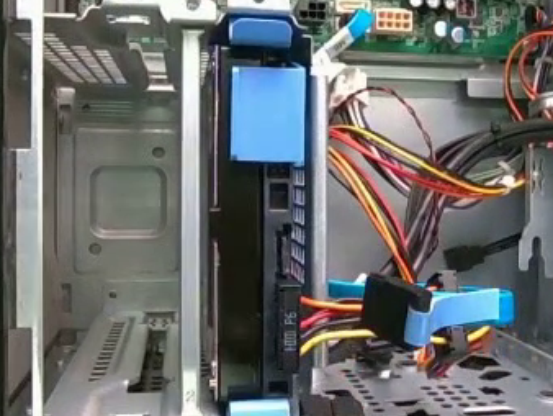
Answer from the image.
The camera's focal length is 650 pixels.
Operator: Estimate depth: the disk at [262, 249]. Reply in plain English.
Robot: The disk at [262, 249] sits about 7.2 inches away.
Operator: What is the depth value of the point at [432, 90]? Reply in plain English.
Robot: 13.4 inches.
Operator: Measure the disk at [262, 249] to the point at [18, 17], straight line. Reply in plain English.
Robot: ~3.4 inches
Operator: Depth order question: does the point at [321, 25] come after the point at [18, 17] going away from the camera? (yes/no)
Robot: Yes.
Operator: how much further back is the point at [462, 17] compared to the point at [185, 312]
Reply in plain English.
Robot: Depth difference is 5.5 inches.
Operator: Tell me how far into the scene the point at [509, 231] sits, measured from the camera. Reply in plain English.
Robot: I'd say 13.8 inches.
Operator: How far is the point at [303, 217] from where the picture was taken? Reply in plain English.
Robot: Looks like 7.4 inches.
